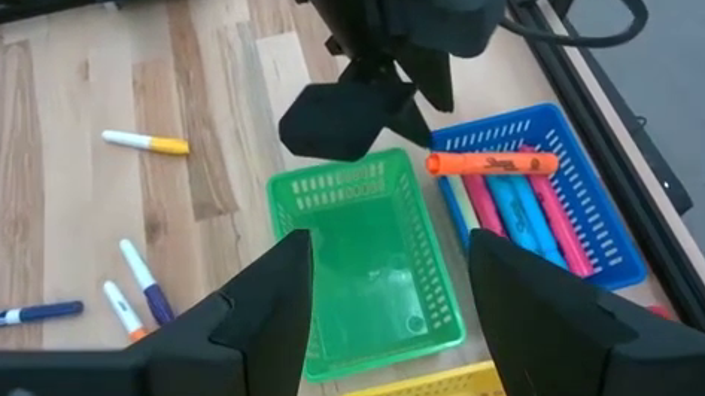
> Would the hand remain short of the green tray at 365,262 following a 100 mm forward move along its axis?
Yes.
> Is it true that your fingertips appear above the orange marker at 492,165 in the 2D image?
No.
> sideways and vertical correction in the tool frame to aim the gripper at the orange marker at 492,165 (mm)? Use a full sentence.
The in-plane displacement from the gripper axis to the orange marker at 492,165 amounts to 105 mm to the right and 80 mm down.
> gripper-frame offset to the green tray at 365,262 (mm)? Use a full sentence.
The fingertips will meet the green tray at 365,262 after a gripper-frame move of 7 mm to the right, 165 mm down and 251 mm forward.
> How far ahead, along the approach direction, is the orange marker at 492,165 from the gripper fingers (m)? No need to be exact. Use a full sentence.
Depth-wise, along the approach, the orange marker at 492,165 lies in front of the fingers by 0.26 m.
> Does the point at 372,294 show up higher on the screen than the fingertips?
No.
